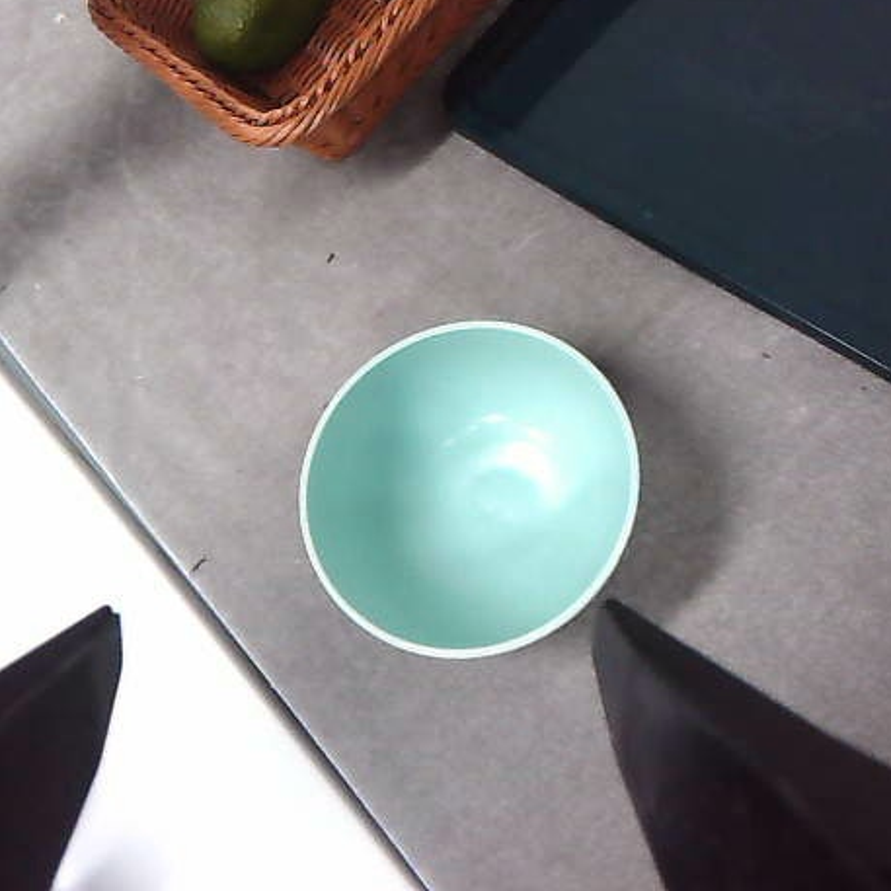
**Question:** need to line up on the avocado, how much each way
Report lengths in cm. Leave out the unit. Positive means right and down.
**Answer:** (-4.9, -10.8)

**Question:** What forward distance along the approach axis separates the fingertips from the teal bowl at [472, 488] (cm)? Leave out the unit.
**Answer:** 21.9

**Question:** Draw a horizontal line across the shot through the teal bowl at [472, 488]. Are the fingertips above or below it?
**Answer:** below

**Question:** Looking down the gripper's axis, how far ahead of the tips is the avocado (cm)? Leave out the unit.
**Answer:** 38.9

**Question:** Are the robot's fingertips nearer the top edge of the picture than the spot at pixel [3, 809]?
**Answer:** yes

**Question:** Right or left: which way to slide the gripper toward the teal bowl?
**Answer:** right

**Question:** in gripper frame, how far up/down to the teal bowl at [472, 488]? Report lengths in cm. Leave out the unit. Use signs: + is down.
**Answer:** 8.3

